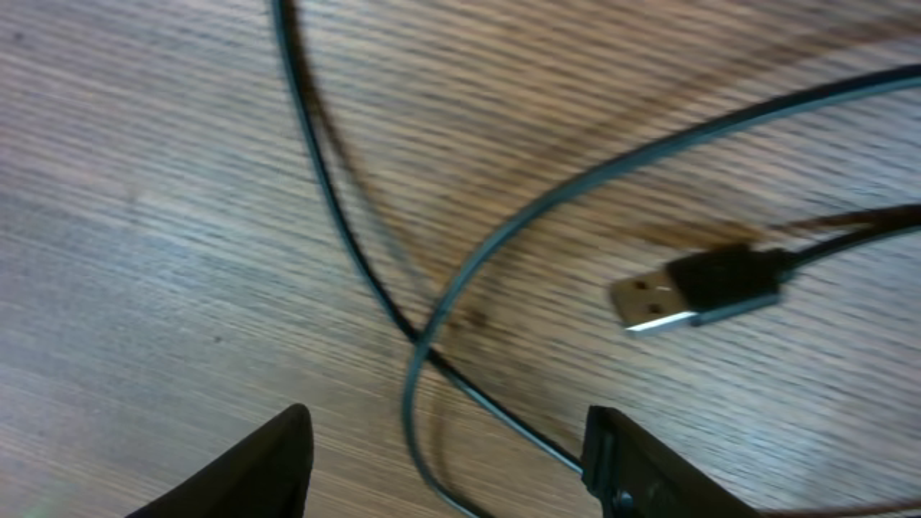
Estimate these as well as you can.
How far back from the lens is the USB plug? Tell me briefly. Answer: Maybe 8.9 cm.
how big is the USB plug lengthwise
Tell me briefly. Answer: I'd guess 3.3 cm.
